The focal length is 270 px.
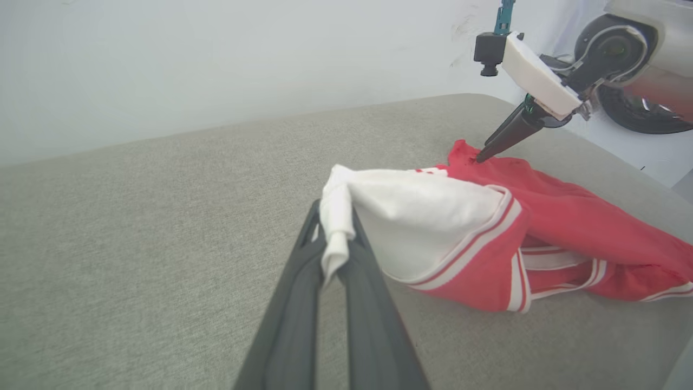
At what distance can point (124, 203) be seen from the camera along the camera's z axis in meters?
0.262

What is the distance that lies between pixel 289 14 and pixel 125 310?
1.758 ft

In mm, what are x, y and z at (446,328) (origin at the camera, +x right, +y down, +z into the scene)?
(78, 112, 203)

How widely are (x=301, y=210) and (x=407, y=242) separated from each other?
16.6 cm

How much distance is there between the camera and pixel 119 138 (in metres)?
0.499

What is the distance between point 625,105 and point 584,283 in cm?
102.4

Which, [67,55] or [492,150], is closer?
[492,150]

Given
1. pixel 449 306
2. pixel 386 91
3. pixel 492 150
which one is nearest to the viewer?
pixel 449 306

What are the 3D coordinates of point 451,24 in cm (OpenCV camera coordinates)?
(27.7, -42.5, 69.7)

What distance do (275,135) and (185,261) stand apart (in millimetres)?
227

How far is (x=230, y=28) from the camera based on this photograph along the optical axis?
482mm

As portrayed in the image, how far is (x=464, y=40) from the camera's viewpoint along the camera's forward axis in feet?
2.456

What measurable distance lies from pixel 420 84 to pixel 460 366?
0.736 metres

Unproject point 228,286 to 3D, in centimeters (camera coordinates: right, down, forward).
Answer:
(-9.3, 8.0, 20.7)

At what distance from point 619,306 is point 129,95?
29.32 inches

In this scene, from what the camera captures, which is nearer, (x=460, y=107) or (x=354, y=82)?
(x=460, y=107)

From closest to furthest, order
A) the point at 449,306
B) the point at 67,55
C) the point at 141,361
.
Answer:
the point at 141,361, the point at 449,306, the point at 67,55

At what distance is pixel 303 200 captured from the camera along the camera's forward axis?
28.3 cm

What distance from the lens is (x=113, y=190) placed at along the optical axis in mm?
276

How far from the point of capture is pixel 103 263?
210mm

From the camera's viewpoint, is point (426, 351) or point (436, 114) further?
point (436, 114)

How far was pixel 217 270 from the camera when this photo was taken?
0.216m

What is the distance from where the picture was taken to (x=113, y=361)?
162mm
